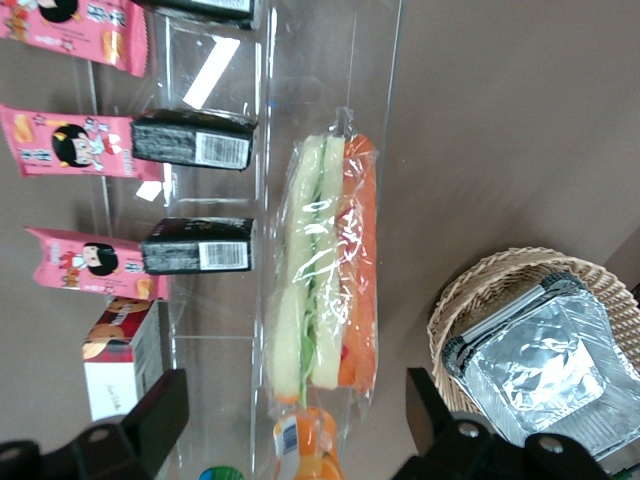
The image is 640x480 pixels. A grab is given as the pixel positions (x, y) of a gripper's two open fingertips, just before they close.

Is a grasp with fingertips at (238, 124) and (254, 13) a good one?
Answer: No

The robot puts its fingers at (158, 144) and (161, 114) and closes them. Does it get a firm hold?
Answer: No

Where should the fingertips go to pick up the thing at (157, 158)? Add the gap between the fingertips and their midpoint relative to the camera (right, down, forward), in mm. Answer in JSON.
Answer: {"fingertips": [[202, 175], [204, 94]], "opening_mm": 55, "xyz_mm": [-83, -72, 264]}

